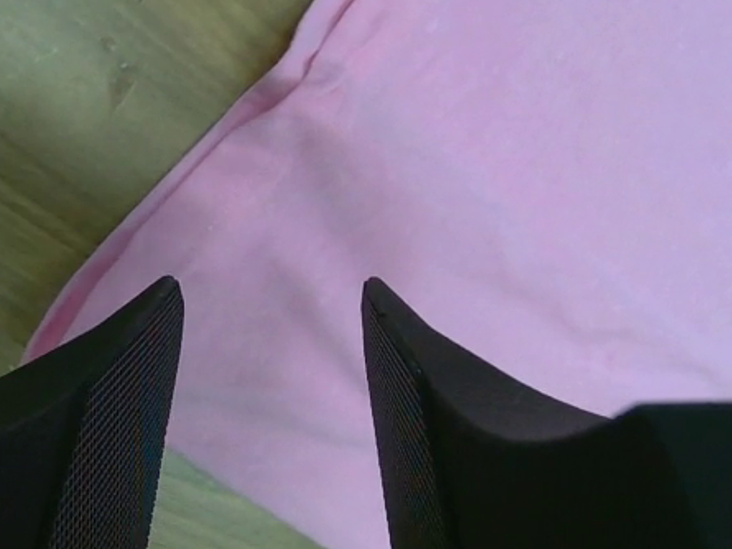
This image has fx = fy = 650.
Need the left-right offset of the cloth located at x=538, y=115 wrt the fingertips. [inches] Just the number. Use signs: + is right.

3.8

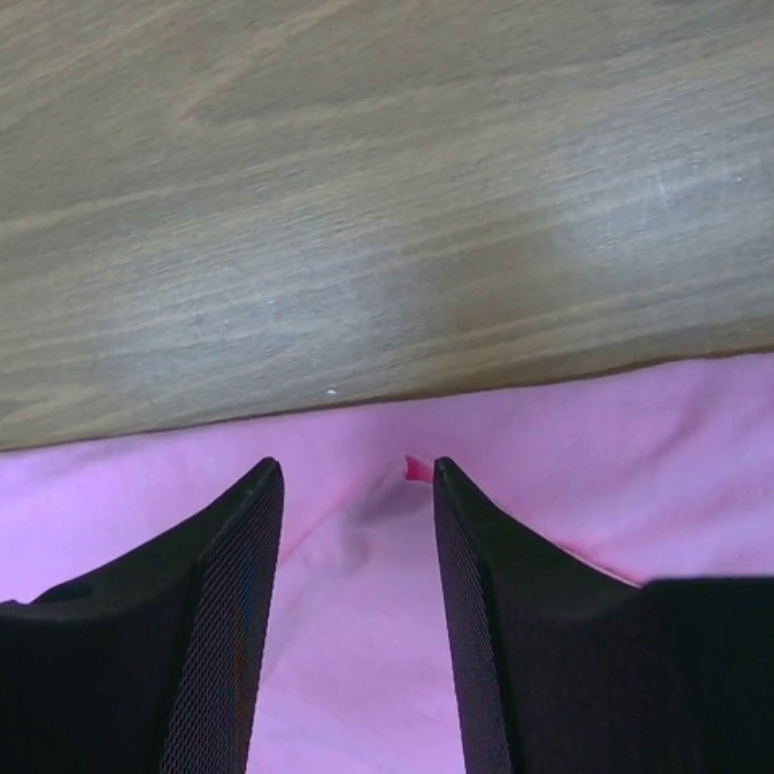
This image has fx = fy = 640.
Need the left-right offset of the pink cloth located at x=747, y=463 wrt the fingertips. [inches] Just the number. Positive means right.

3.7

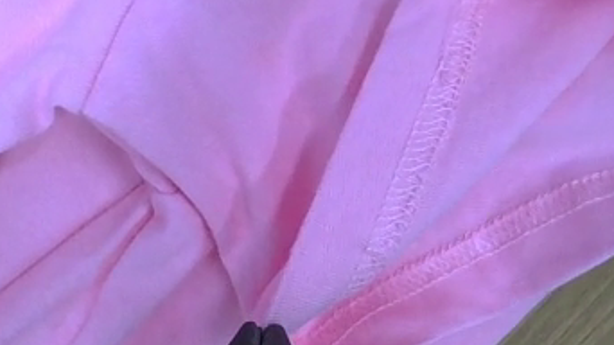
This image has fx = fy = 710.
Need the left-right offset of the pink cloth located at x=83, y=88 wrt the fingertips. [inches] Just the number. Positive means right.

-1.4

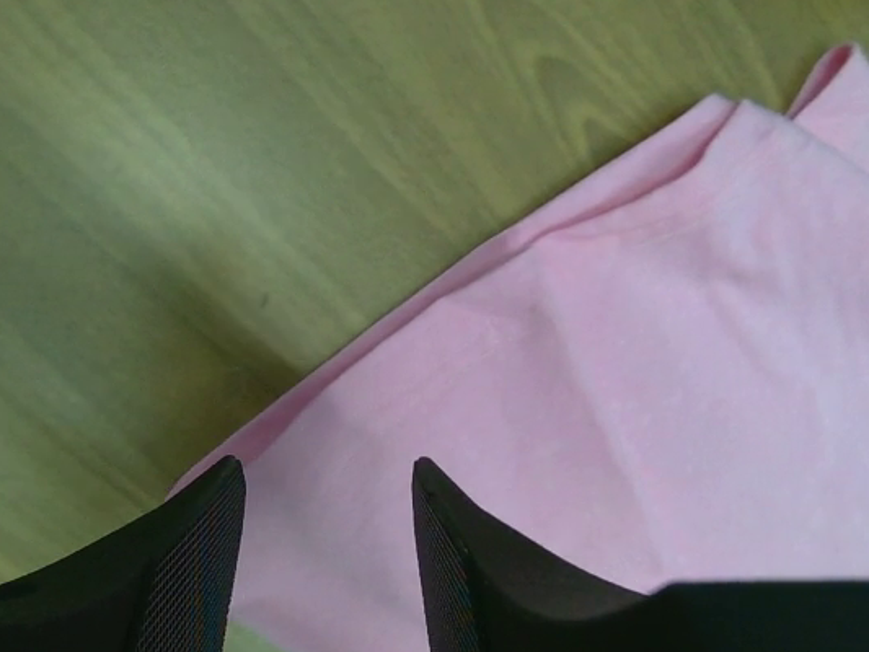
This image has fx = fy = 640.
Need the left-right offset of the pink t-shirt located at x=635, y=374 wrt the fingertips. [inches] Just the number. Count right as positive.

3.9

